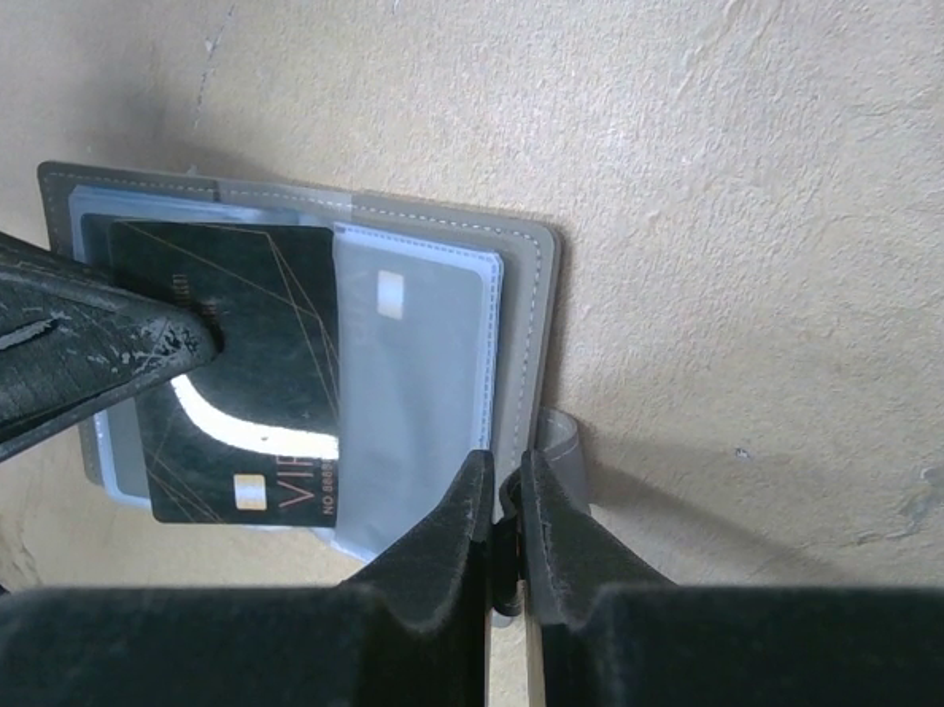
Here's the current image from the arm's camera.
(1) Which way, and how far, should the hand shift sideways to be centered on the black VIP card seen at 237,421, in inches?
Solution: Left 3.0 inches.
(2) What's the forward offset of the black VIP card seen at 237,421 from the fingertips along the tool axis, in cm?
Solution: 3.3 centimetres.
